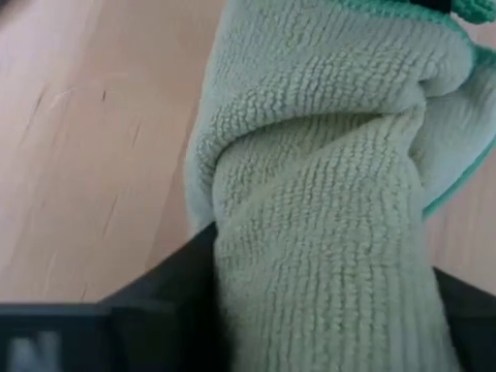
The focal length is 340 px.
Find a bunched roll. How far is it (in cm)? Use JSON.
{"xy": [328, 238], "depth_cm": 7.0}
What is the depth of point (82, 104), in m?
0.12
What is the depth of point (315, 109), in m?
0.08
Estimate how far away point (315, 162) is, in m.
0.08
